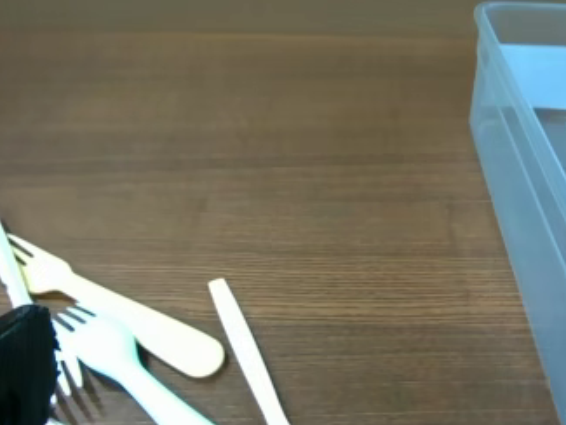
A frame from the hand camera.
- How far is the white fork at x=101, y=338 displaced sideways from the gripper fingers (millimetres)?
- left by 108 mm
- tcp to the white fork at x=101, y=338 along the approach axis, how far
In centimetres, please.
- approximately 12.7 cm
